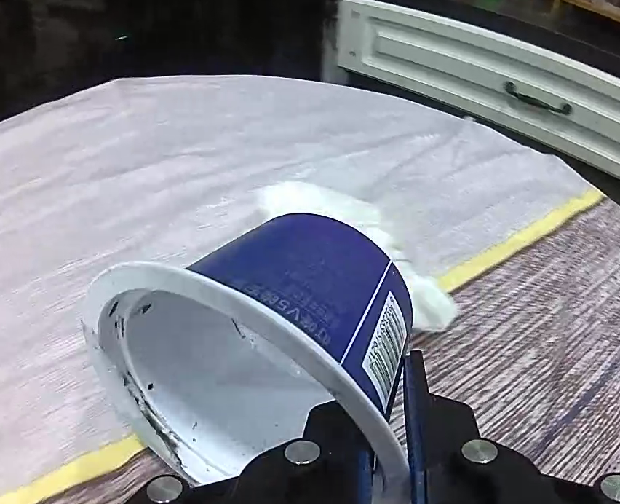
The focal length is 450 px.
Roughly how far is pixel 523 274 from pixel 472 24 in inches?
22.15

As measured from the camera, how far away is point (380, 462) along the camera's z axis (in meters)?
0.087

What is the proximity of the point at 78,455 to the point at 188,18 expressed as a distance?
1.552 metres

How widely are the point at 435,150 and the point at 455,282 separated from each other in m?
0.130

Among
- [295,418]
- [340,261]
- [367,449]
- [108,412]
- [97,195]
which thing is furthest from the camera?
[97,195]

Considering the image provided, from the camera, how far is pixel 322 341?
0.281 feet

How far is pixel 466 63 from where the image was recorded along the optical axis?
646mm

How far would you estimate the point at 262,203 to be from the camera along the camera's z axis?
10.04 inches

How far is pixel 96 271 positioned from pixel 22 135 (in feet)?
0.754

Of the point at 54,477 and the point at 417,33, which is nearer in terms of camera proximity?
the point at 54,477

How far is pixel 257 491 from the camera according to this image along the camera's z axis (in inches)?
2.75

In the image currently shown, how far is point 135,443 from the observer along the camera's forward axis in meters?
0.159

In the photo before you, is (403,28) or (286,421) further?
(403,28)

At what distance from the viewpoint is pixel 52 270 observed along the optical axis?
22.8cm

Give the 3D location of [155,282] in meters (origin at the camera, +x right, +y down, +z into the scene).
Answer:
(-0.034, 0.006, 0.094)

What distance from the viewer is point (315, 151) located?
12.21 inches

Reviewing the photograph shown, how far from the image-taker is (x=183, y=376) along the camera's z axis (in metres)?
0.144

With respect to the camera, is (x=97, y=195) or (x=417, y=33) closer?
(x=97, y=195)

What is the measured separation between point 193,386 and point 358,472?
8.5 centimetres

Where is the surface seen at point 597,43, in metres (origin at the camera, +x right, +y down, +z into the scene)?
(0.422, -0.324, 0.520)

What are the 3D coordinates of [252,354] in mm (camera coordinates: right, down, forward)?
(-20, 35, 150)

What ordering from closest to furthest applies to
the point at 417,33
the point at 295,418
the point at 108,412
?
1. the point at 295,418
2. the point at 108,412
3. the point at 417,33

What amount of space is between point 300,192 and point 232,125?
0.121 metres
